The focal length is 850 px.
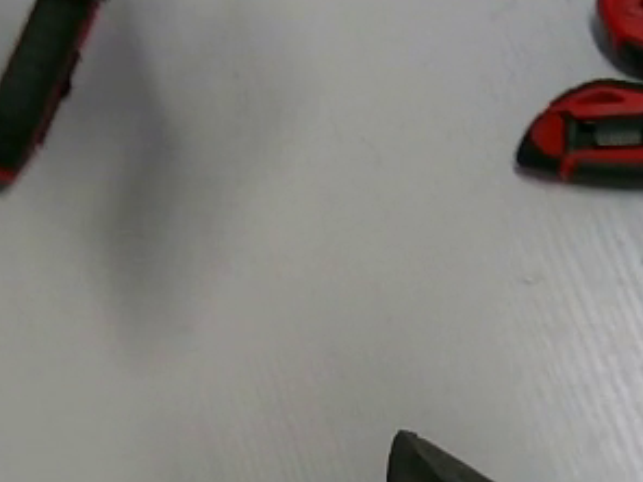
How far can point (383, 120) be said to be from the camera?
1.290ft

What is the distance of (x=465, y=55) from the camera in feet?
1.28

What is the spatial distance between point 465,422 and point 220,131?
18.0 centimetres

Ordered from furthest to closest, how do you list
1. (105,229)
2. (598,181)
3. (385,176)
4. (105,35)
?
(105,35) > (105,229) > (385,176) > (598,181)

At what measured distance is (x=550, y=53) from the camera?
14.97 inches

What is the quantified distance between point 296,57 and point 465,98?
0.08m

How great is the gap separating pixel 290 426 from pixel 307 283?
0.06 metres

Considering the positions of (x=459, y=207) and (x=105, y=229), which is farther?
(x=105, y=229)

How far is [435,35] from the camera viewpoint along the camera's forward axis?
1.305 feet

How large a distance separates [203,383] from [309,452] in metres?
0.06

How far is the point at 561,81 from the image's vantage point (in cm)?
37.5

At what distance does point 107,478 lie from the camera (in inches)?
14.84

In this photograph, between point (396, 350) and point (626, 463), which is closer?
point (626, 463)

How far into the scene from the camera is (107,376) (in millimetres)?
393

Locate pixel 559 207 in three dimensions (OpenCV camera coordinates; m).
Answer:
(0.093, -0.012, 0.359)

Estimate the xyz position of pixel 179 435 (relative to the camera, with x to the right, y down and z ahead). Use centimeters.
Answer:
(-6.4, 8.7, 37.4)

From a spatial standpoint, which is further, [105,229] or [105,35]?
[105,35]

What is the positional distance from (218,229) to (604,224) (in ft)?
0.54

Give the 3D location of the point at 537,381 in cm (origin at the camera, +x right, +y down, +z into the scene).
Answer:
(8.3, 5.5, 33.9)

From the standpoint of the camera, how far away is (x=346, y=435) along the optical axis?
353mm

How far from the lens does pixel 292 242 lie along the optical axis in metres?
0.39

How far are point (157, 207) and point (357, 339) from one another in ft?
0.40

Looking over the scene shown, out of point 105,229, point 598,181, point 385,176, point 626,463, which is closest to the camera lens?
point 626,463
